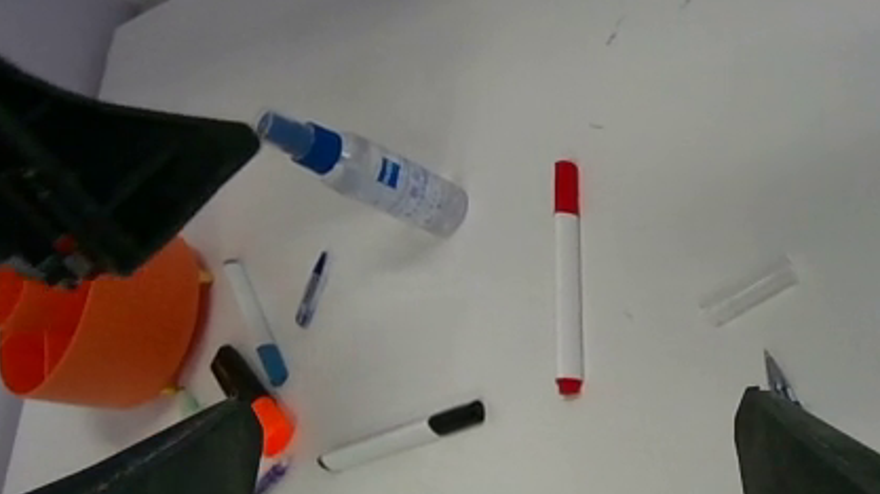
Planning a pinch grasp: is the bottle at pixel x=359, y=169 narrower than the 40mm finger gap? Answer: yep
